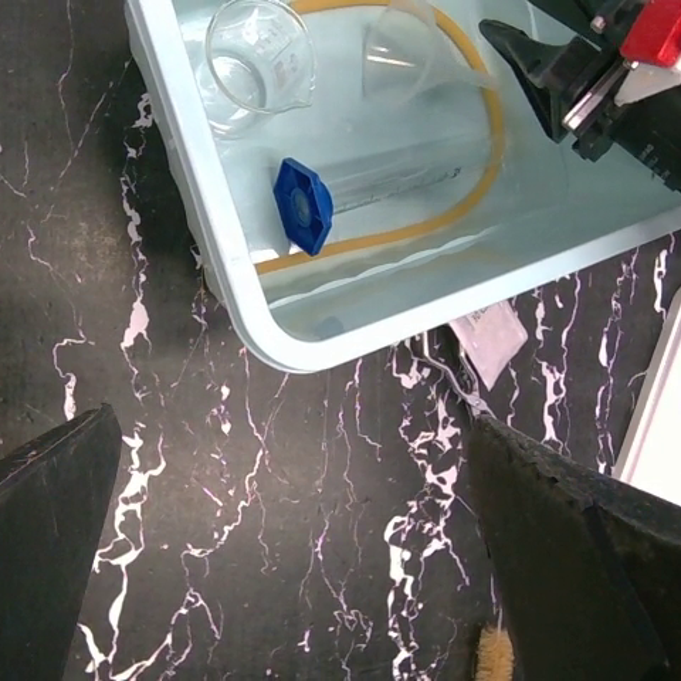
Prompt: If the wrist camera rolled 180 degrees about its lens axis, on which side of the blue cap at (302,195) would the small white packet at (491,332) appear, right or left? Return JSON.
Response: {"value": "left"}

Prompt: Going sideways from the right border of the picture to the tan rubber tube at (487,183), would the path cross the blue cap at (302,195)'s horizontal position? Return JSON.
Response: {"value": "no"}

